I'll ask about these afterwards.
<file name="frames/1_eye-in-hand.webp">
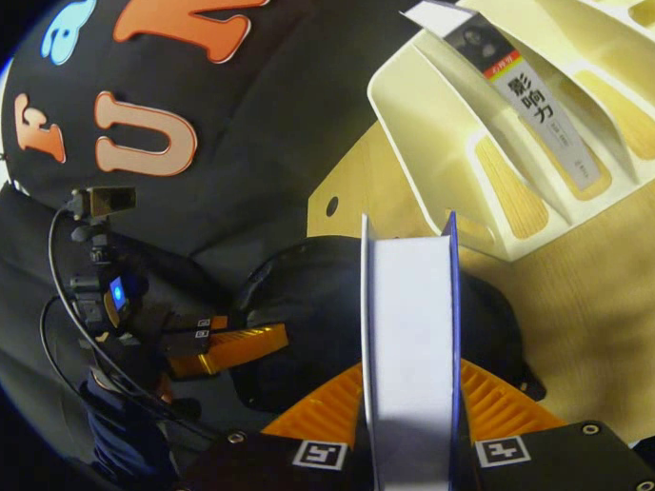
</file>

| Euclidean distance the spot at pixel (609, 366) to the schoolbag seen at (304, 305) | 28 cm |
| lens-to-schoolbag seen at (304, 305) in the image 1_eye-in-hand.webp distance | 26 cm |
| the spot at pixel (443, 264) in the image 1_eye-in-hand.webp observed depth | 11 cm |
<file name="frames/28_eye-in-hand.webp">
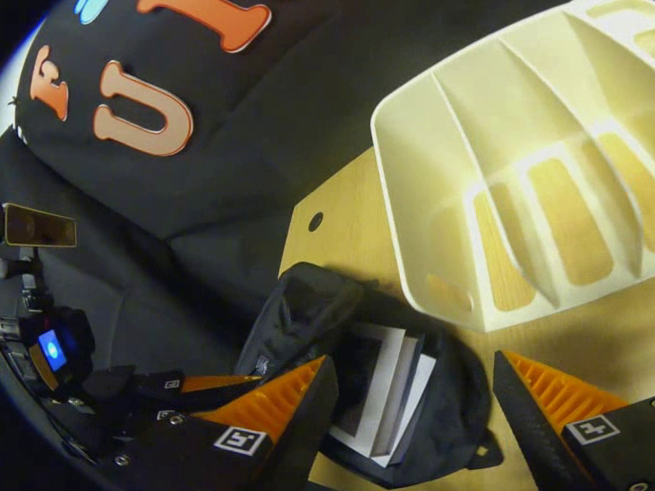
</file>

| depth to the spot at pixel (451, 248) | 29 cm |
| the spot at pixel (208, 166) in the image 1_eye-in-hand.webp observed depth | 78 cm |
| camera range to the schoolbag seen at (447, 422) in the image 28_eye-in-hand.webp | 22 cm |
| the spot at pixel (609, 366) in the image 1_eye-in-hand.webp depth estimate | 16 cm |
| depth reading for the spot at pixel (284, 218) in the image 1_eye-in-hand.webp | 112 cm |
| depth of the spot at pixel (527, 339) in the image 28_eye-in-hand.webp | 22 cm |
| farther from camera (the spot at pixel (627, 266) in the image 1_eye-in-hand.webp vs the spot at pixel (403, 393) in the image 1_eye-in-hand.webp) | the spot at pixel (627, 266) in the image 1_eye-in-hand.webp |
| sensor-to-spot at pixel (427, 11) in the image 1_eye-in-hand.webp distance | 16 cm |
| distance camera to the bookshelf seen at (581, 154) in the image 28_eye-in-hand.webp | 24 cm |
